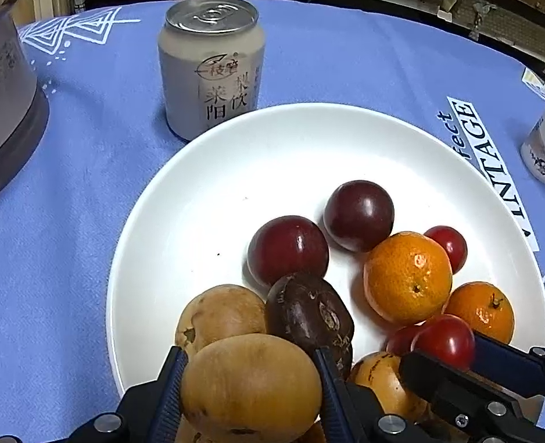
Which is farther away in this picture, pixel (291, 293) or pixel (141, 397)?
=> That would be pixel (291, 293).
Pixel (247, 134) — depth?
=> Somewhere near 8.3 inches.
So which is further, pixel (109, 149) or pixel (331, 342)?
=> Pixel (109, 149), by depth.
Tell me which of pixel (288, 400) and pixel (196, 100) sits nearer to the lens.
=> That would be pixel (288, 400).
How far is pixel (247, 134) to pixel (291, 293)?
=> 4.4 inches
